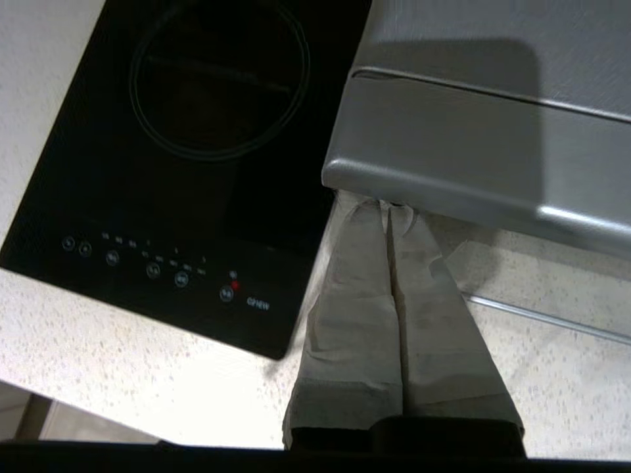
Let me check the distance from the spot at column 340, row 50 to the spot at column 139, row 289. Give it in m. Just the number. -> 0.301
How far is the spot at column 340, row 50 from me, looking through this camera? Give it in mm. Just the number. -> 416
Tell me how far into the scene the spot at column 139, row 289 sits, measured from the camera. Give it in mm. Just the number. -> 405
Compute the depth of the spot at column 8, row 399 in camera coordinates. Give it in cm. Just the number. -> 120.6
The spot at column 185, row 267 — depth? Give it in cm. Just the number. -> 40.1
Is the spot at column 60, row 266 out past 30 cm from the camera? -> Yes
